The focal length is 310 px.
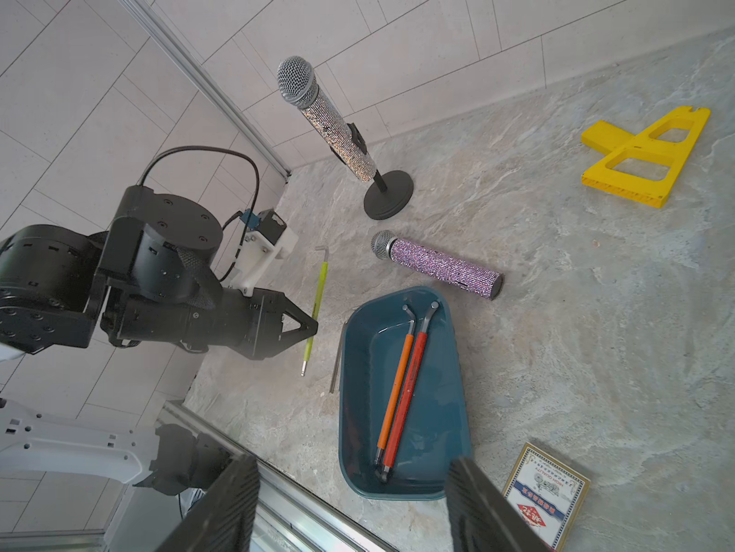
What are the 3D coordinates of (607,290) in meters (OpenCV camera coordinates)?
(0.294, 0.018, 0.395)

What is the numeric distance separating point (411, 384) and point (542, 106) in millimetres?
522

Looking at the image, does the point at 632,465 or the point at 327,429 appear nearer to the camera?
the point at 632,465

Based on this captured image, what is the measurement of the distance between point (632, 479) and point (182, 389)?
919 mm

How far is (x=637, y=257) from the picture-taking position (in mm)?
395

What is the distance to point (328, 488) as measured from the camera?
1.489ft

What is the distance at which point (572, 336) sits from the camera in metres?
0.39

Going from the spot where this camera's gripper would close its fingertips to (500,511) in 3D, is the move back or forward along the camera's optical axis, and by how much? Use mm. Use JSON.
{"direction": "back", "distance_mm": 23}

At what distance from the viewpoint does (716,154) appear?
40.6 centimetres

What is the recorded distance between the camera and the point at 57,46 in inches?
24.30

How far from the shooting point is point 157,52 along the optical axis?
754mm

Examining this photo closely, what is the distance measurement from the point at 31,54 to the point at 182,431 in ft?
2.42

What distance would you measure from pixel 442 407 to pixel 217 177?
81.9cm

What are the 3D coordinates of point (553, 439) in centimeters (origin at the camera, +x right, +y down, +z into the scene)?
(20.9, 17.3, 35.1)

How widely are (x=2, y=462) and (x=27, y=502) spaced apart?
1.470 ft

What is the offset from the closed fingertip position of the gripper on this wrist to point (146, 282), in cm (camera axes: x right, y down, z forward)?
(-16.1, -5.0, 12.9)

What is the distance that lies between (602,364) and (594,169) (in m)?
0.27

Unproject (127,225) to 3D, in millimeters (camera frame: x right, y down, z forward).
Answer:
(-171, -33, 212)

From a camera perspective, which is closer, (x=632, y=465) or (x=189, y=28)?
(x=632, y=465)

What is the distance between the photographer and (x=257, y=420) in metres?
0.59

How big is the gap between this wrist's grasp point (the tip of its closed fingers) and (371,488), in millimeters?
358

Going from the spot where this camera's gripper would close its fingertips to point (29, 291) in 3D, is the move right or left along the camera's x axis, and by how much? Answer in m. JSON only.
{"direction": "left", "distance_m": 0.227}

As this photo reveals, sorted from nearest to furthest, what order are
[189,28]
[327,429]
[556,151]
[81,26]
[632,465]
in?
[632,465] → [327,429] → [556,151] → [81,26] → [189,28]

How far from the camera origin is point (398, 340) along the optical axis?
1.667 feet

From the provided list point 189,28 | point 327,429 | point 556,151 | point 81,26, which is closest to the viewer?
point 327,429

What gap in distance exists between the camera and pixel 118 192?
696mm
